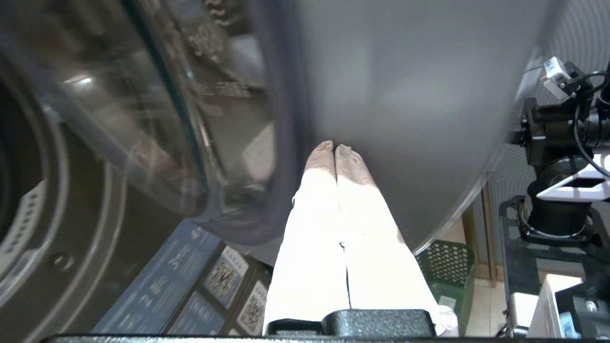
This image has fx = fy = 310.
What margin of depth does the green basket seen at (447, 271) have over point (61, 130)?
[1] 1064 mm
[2] 1842 mm
1
What margin of depth does point (218, 310) have over point (42, 327)?
[1] 135 mm
[2] 225 mm
2
What margin of depth does point (171, 314) have over point (19, 288)?
[1] 136 mm
[2] 69 mm
1
What margin of depth does point (451, 289) have over point (48, 149)?
[1] 1085 mm
[2] 1846 mm
1
Tell me the distance between the green basket seen at (447, 271) and point (171, 314).
[1] 1350 mm
[2] 636 mm
1
